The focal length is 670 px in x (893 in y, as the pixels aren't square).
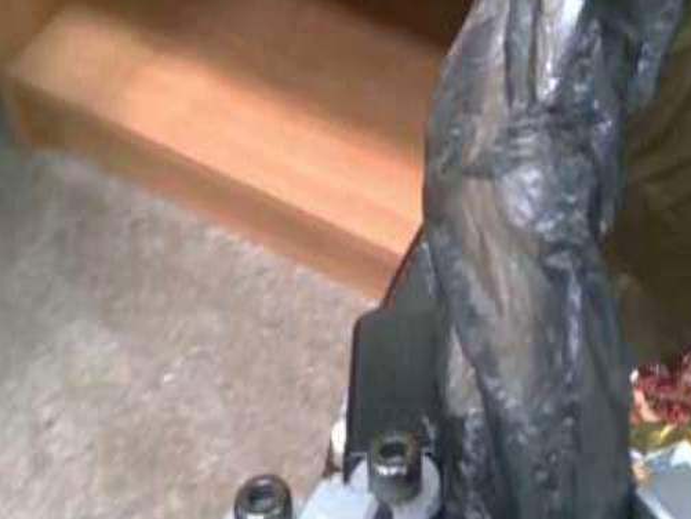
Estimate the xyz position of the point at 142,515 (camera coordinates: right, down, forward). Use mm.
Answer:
(-137, 131, 461)

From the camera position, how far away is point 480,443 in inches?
3.81

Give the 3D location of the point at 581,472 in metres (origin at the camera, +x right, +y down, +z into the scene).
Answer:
(0.033, 0.022, 0.091)

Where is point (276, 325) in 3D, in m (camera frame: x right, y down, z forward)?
(-0.055, 0.040, 0.546)

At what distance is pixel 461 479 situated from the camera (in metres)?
0.10

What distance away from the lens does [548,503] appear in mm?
91

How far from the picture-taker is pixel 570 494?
91mm

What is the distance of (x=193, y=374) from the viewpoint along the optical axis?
20.43 inches

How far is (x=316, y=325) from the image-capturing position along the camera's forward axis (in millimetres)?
549

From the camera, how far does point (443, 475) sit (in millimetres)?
100

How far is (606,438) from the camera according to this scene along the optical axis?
0.09 meters

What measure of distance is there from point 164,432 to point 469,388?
0.43 m

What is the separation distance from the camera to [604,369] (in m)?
0.09
